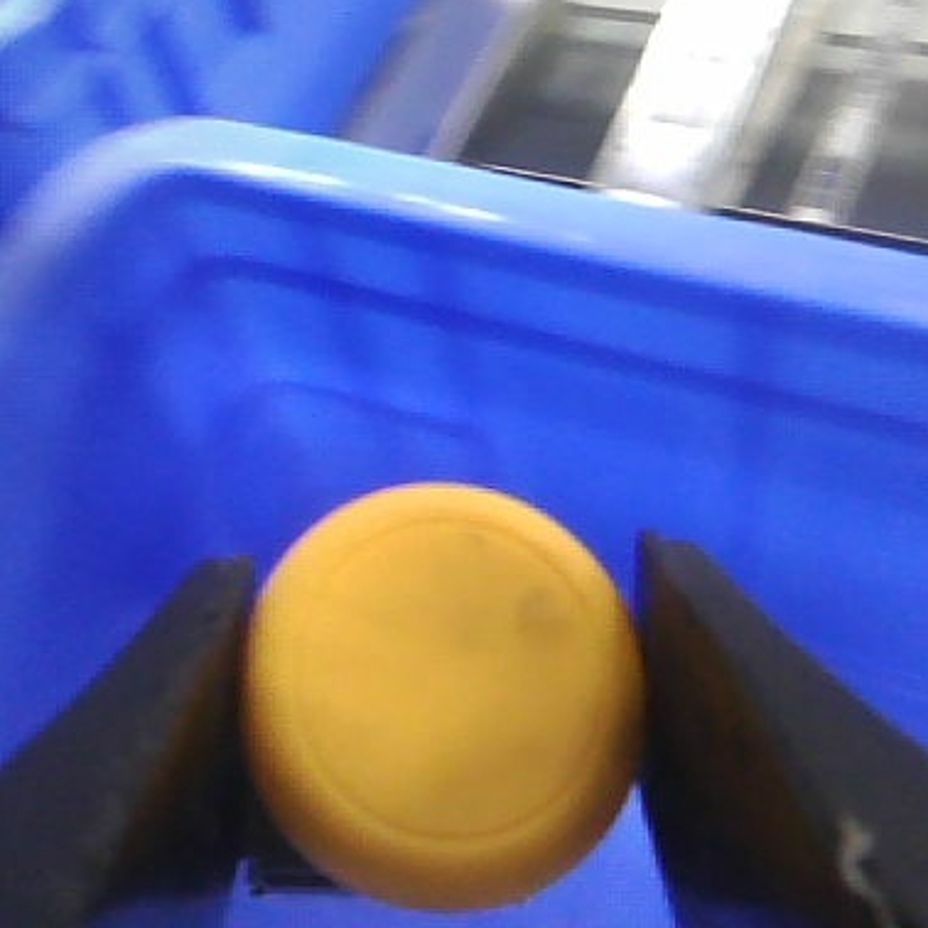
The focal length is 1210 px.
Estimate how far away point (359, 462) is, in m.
0.333
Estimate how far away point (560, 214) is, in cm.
22.6
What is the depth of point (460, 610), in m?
0.113
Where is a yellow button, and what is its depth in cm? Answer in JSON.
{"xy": [443, 676], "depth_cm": 10.6}
